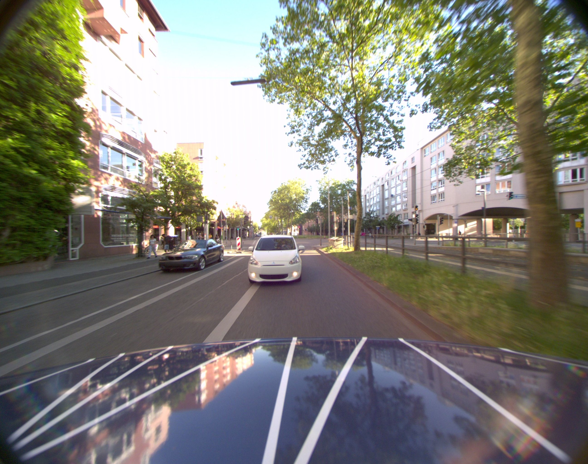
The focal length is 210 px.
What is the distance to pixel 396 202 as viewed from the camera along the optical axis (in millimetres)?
58457

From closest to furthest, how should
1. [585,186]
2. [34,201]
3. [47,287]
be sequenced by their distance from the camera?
[47,287] → [34,201] → [585,186]

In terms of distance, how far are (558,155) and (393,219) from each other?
172 ft

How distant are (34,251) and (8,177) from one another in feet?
10.1

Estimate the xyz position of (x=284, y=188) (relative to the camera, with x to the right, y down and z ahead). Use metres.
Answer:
(-3.27, -13.87, 62.38)

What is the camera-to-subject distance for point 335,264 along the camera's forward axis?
397 inches

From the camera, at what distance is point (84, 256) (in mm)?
12731

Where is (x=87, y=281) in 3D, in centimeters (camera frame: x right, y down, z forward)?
(-760, 172, 757)

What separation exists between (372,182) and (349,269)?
7703cm

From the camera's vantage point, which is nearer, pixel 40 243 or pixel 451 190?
pixel 40 243

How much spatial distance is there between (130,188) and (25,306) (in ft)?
34.4

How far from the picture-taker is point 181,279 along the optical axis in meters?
7.83

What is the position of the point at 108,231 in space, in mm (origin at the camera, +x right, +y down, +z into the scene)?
(-19646, -282, 21690)

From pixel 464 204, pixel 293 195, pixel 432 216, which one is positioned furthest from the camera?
pixel 293 195

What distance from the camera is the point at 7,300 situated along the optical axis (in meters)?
5.43

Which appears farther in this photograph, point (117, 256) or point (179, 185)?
point (179, 185)

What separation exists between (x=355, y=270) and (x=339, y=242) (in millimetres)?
9435

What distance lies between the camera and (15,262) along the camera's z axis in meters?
8.12

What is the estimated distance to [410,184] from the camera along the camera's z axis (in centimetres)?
5081

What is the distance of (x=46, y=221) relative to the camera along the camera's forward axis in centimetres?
937

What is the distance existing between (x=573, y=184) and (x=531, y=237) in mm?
39220

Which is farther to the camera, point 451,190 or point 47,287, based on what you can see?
point 451,190

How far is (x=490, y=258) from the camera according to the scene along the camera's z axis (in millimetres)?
11541
